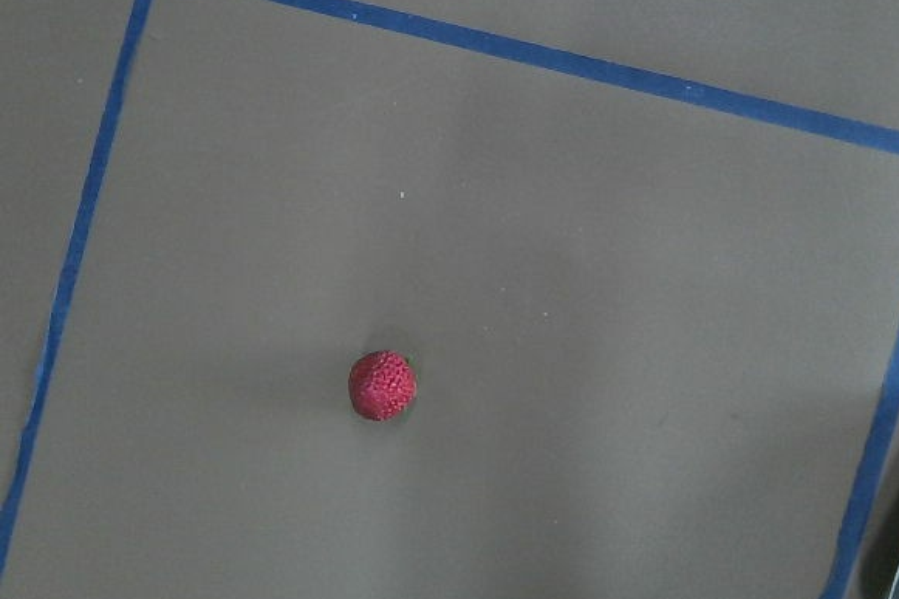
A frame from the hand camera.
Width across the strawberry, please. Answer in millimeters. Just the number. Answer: 30
